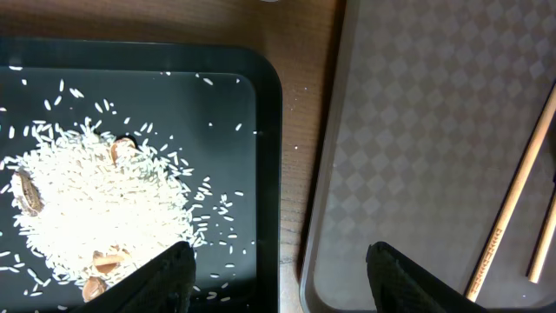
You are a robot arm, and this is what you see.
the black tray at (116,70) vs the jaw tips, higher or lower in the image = higher
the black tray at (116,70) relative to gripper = left 99 millimeters, up 44 millimeters, forward 104 millimeters
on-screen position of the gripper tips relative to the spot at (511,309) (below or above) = above
